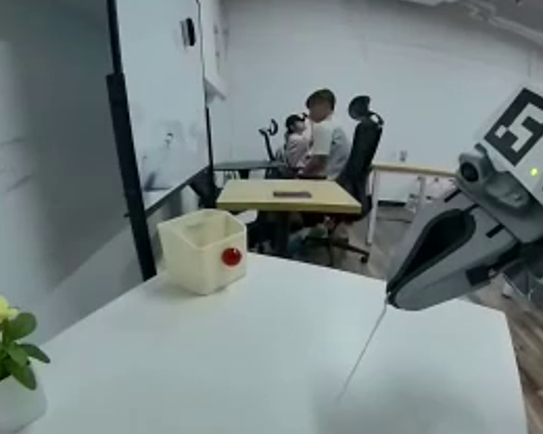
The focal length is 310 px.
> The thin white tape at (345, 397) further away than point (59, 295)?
no
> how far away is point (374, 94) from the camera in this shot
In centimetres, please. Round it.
440 centimetres
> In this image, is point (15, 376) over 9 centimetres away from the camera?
yes
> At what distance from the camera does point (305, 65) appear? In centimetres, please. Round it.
445 centimetres
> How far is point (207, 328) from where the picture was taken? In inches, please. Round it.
16 inches
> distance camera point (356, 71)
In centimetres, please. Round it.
441 centimetres
